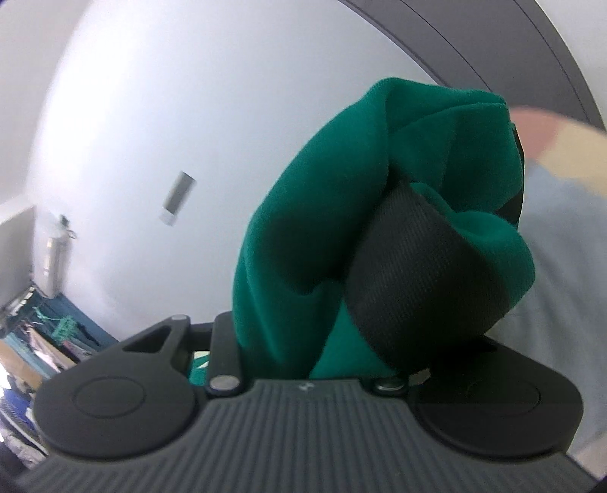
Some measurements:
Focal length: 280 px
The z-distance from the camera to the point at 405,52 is 112 cm.
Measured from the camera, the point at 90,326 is 175 cm away.
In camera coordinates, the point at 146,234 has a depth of 149 cm.
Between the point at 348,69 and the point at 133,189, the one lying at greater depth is the point at 133,189.
